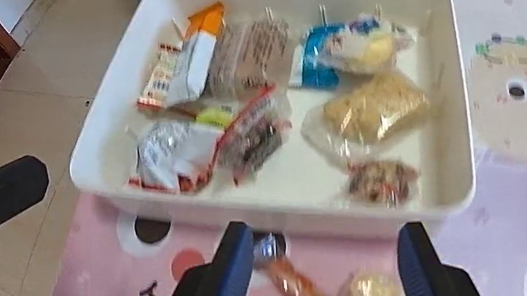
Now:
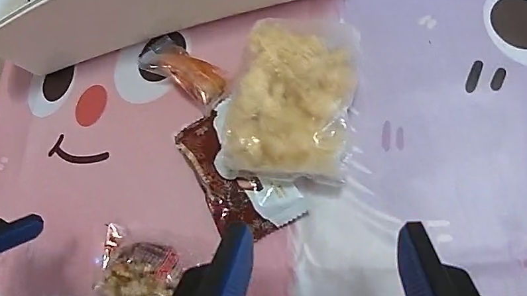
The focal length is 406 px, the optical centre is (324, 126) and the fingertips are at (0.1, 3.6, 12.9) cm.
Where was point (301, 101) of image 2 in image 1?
out of view
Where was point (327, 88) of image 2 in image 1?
out of view
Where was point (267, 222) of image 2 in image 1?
out of view
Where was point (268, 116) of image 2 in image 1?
out of view
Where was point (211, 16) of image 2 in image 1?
[313, 233]
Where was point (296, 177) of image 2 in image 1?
out of view
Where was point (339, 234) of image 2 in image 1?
out of view
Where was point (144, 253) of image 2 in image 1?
out of view
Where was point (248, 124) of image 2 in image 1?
out of view
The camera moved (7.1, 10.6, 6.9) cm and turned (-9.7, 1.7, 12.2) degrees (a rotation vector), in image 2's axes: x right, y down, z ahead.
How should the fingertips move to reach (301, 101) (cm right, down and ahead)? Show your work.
In image 1: out of view, so can't triangulate
Depth by eye ≈ 19.8 cm
Right of the camera = (x - centre x) × depth / focal length = (301 - 324) × 19.8 / 406 = -1.1 cm
Down from the camera = (y - centre y) × depth / focal length = (101 - 126) × 19.8 / 406 = -1.2 cm
From the fingertips = (right, down, depth) - fingertips = (-1.1, -1.2, 19.8) - (0.1, 3.6, 12.9) = (-1.2, -4.8, 6.9) cm
Would closing now pinch that exact spot? no
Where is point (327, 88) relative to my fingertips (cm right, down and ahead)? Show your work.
In image 1: out of view, so can't triangulate
Depth by eye ≈ 19.8 cm
Right of the camera = (x - centre x) × depth / focal length = (327 - 324) × 19.8 / 406 = 0.1 cm
Down from the camera = (y - centre y) × depth / focal length = (88 - 126) × 19.8 / 406 = -1.9 cm
From the fingertips = (right, down, depth) - fingertips = (0.1, -1.9, 19.8) - (0.1, 3.6, 12.9) = (0.0, -5.5, 6.9) cm
Would closing now pinch that exact spot? no
